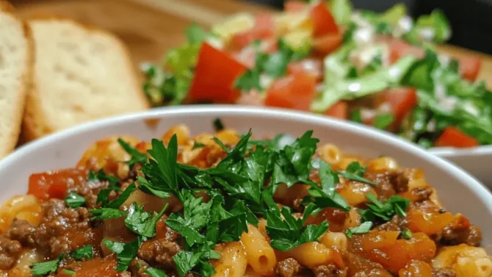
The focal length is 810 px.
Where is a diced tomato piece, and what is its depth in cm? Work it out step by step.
Position in the image: (393, 248)
Opposite edges: (353, 247), (434, 250)
Apparent size = √((434 − 353)² + (250 − 247)²) = 81 px
Real size ≈ 2.4 cm
Distance from the camera = focal length × real size ÷ apparent size = 810 × 2.4 ÷ 81 = 24.0 cm
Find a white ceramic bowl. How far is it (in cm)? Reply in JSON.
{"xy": [490, 160], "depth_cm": 34.8}
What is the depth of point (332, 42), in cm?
47.5
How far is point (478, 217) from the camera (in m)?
0.26
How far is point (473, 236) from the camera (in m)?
0.25
